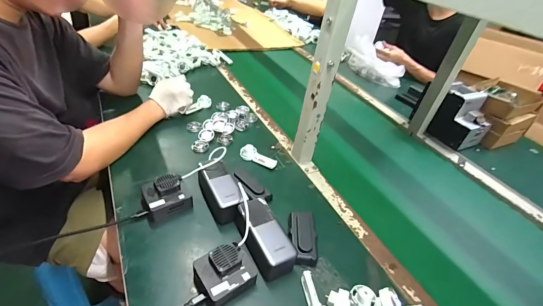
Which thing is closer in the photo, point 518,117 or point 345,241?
point 345,241

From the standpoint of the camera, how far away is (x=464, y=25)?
0.713m

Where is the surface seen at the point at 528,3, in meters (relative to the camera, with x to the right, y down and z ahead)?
(0.278, -0.162, 0.308)

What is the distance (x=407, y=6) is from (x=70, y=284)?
1.686m

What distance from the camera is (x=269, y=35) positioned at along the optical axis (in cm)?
140.7

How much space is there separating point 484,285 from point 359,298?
1.085 ft

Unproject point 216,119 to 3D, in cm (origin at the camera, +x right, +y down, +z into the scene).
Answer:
(-14.5, -8.8, 74.6)

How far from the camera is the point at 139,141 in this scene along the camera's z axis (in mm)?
684

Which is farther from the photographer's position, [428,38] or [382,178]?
[428,38]

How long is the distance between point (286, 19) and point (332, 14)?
125.6cm

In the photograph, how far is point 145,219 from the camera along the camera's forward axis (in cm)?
51.7

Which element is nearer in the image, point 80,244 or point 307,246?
point 307,246

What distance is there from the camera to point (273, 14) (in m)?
1.622

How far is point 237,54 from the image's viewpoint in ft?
3.991

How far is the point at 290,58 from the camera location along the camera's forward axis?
126.4cm

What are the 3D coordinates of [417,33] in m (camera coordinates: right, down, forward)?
(0.667, -0.545, 1.302)

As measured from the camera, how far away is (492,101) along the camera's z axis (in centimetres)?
85.6

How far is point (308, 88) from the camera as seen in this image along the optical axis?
1.960 ft

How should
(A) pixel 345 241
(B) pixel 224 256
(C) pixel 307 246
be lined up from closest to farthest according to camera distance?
(B) pixel 224 256
(C) pixel 307 246
(A) pixel 345 241

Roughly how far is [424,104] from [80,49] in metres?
0.945

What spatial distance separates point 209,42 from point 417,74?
90.7cm

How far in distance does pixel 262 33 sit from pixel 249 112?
0.758 m

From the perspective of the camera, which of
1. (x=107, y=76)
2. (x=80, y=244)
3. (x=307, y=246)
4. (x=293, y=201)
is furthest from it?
(x=107, y=76)
